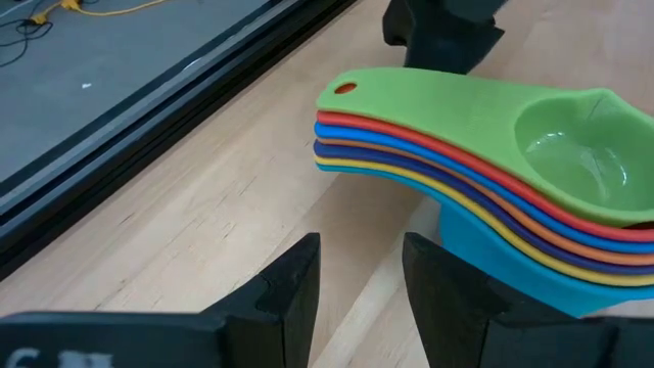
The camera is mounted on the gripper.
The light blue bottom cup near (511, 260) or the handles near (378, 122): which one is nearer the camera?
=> The light blue bottom cup.
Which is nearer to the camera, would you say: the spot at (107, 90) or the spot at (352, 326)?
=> The spot at (352, 326).
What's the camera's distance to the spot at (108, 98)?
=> 152.5cm.
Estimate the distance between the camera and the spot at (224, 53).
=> 22.1cm.
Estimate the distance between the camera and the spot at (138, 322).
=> 3.5cm.
